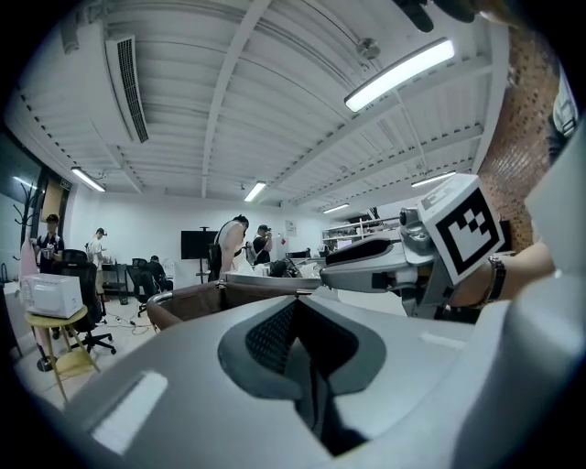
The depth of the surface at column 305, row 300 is 4 inches.
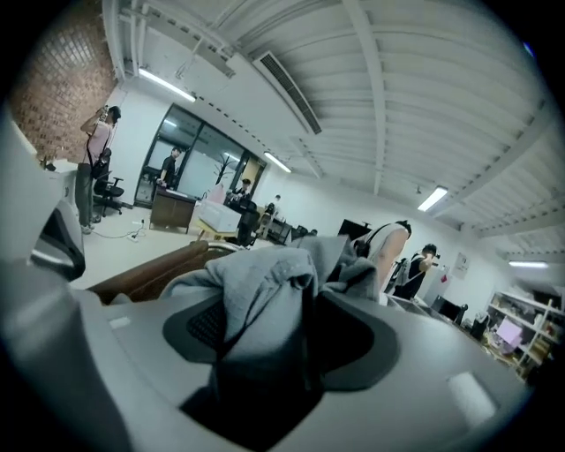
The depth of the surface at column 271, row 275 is 3 inches.
